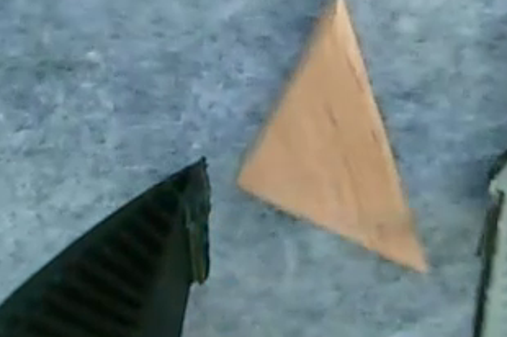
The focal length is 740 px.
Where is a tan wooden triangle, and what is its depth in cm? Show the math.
Pixel: (334, 144)
Edges: (237, 178), (385, 130)
Span in the image = sqrt((385 - 237)**2 + (178 - 130)**2) = 156 px
Real span ~ 2.4 cm
Distance from the camera = focal length * real span / span in the image = 740 * 2.4 / 156 = 11.4 cm
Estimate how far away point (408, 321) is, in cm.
13.3
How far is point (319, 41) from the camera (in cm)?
10.6
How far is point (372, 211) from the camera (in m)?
0.115
